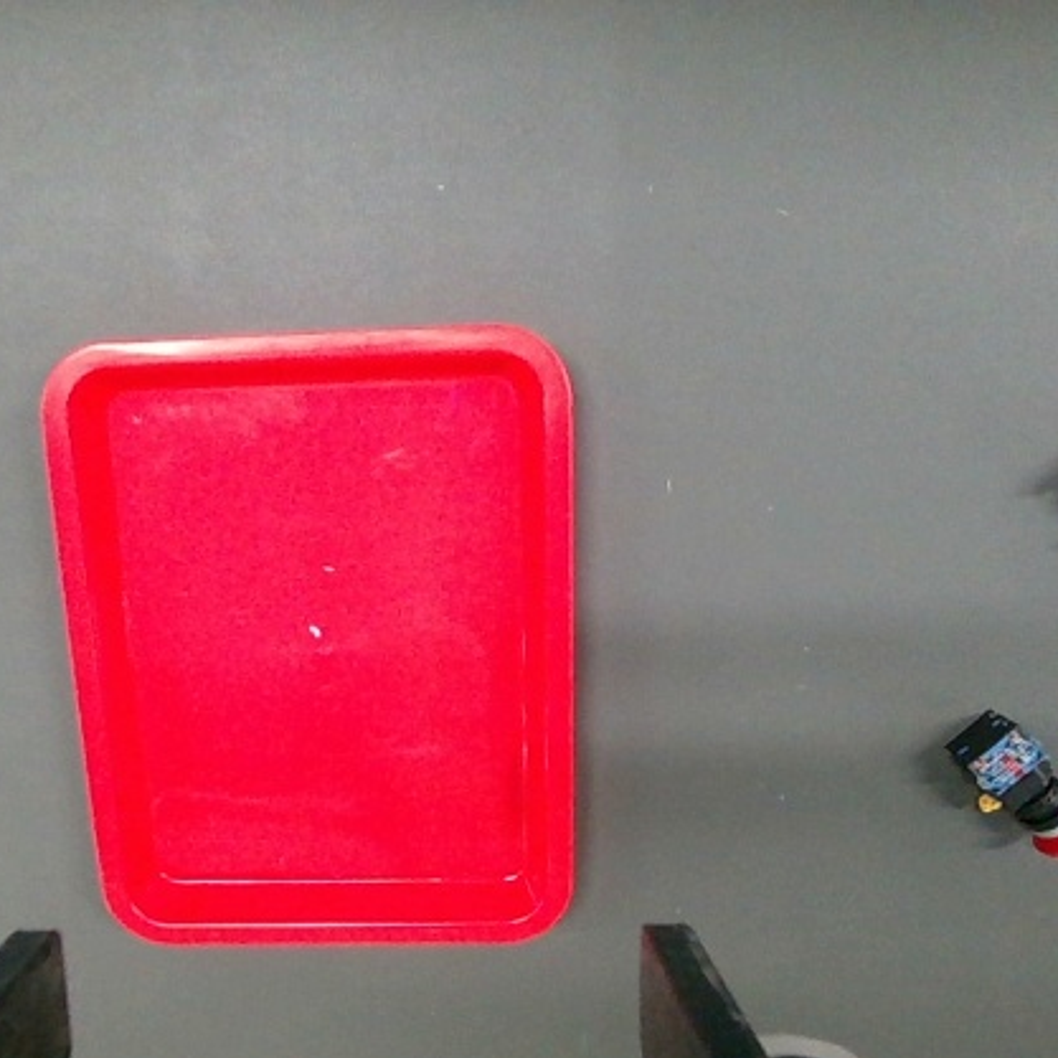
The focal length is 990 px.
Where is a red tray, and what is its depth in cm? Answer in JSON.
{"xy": [318, 526], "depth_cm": 52.7}
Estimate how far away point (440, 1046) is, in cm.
60.2
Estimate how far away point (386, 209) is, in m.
0.49
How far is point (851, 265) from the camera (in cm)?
48.3
